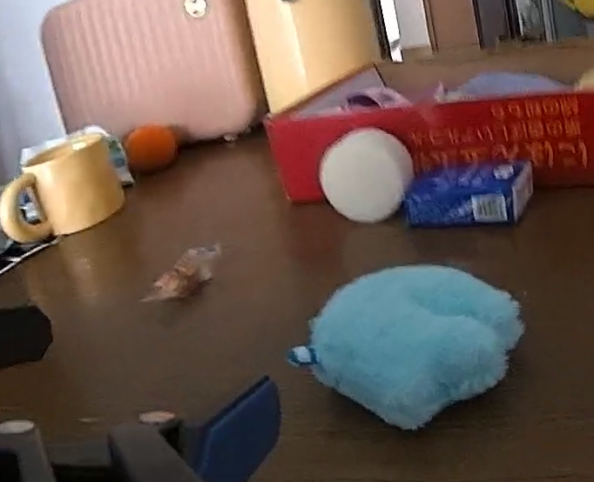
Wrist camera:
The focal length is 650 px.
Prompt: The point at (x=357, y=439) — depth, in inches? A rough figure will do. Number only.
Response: 10

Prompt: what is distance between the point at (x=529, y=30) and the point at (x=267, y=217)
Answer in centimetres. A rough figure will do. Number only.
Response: 419

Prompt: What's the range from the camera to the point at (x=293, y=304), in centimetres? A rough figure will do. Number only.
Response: 38

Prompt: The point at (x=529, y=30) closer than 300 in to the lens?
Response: Yes

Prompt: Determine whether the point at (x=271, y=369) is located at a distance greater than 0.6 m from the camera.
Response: No

